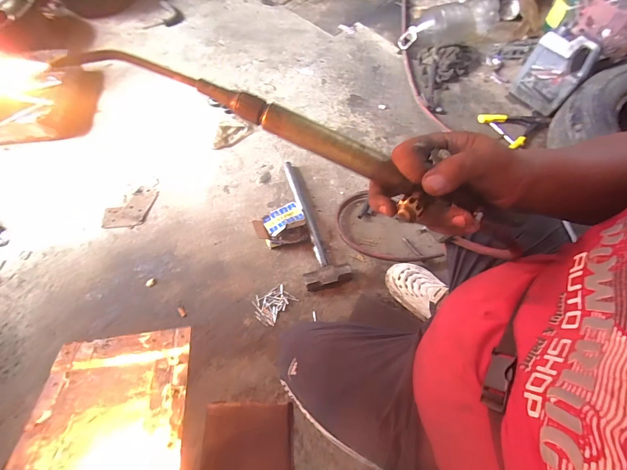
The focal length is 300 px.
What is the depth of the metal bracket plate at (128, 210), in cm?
105.0
